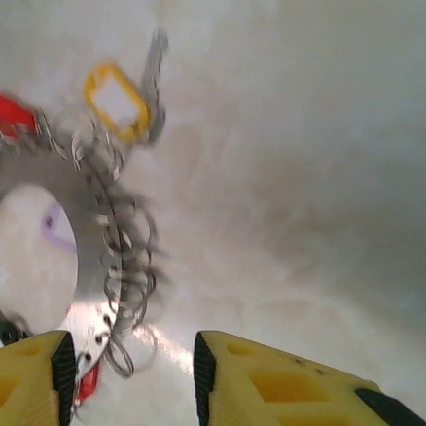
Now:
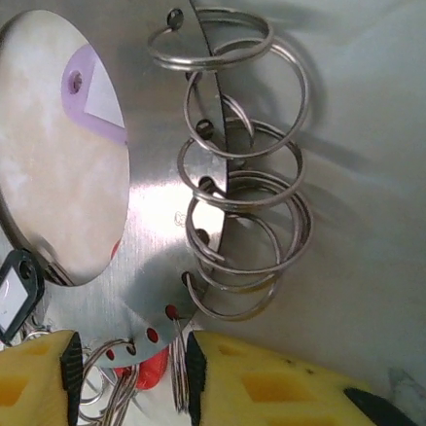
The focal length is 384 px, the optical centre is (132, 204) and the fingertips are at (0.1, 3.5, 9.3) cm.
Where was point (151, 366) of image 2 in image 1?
[86, 382]
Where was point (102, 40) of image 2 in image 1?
[65, 201]
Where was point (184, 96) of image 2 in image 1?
[103, 231]
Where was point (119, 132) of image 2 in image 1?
[72, 248]
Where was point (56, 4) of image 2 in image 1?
[41, 180]
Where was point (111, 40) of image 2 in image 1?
[70, 203]
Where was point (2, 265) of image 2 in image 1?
out of view
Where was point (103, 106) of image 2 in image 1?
[64, 234]
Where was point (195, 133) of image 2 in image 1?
[107, 245]
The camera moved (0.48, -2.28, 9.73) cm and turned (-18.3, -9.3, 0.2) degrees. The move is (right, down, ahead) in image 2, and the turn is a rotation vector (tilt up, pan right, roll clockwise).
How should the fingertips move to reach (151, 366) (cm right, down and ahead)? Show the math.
In image 1: (86, 382)
Lens distortion: small
Without the rotation = (86, 382) rotated by (18.3, 9.3, -0.2) degrees = (151, 247)
Parallax in y = 247 - 366 = -119 px
Pixels from centre = 247 - 204 = 43 px
Depth = (focal length · move down - pixels from centre · move ahead) / parallax = (384 · (-2.28) - 43 · 9.73) / (-119) = (-875.52 - 418.39) / (-119) = -1293.91 / (-119) = 10.9 cm
Right of the camera = (x - centre x) · depth / focal length = (151 - 132) · 10.9 / 384 = 0.5 cm
Down from the camera = (y - centre y) · depth / focal length = (366 - 204) · 10.9 / 384 = 4.6 cm
From the fingertips = (right, down, depth) - fingertips = (0.5, 4.6, 10.9) - (0.1, 3.5, 9.3) = (0.4, 1.1, 1.6) cm
Between the fingers? maybe
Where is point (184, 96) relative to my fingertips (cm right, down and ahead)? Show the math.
In image 1: (103, 231)
Lens distortion: small
Without the rotation = (103, 231) rotated by (18.3, 9.3, -0.2) degrees = (166, 106)
Parallax in x = 166 - 184 = -18 px
Pixels from centre = 166 - 132 = 34 px
Depth = (focal length · move right - pixels from centre · move ahead) / parallax = (384 · 0.48 - 34 · 9.73) / (-18) = (184.32 - 330.82) / (-18) = -146.5 / (-18) = 8.1 cm
Right of the camera = (x - centre x) · depth / focal length = (184 - 132) · 8.1 / 384 = 1.1 cm
Down from the camera = (y - centre y) · depth / focal length = (96 - 204) · 8.1 / 384 = -2.3 cm
From the fingertips = (right, down, depth) - fingertips = (1.1, -2.3, 8.1) - (0.1, 3.5, 9.3) = (1.0, -5.8, -1.2) cm
Between the fingers? no
